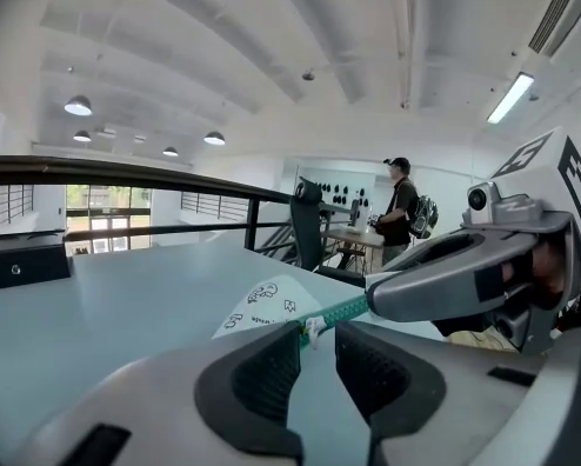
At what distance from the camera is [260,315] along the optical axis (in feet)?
0.716

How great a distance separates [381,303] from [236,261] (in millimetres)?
541

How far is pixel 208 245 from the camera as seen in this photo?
70.5 cm

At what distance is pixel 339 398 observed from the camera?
15.3 cm

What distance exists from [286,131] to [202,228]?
4.796m

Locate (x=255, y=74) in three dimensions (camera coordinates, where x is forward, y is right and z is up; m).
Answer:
(3.410, -0.931, 3.691)

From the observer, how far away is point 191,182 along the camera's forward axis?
2.392 ft

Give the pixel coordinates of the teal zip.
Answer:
(339, 311)

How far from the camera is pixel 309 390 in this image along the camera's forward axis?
16.6cm

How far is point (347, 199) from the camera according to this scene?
567.9 centimetres

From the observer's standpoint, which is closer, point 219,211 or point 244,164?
point 244,164

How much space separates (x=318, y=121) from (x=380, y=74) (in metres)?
1.972

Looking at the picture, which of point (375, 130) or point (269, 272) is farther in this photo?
point (375, 130)

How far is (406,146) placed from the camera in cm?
319.1

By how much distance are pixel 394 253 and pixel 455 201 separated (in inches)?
107.20

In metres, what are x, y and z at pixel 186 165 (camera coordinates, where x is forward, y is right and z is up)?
(6.807, -4.365, 2.774)

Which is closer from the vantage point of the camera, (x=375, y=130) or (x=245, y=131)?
(x=375, y=130)

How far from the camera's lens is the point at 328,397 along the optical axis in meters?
0.155
